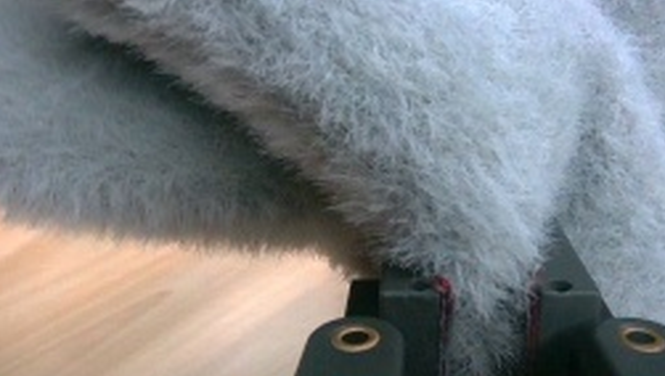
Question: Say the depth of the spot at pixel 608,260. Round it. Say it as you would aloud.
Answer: Nine centimetres.

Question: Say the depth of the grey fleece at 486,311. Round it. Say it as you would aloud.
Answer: Eight centimetres.

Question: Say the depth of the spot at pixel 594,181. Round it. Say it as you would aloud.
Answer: Nine centimetres.

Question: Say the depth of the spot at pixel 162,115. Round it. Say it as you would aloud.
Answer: Ten centimetres.

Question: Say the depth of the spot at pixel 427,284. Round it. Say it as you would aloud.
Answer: Eight centimetres.

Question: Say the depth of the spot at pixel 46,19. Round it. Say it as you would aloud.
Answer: Ten centimetres.

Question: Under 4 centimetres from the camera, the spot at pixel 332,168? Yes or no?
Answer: No.

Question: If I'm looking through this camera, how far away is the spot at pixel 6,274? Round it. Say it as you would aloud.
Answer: Thirty centimetres.

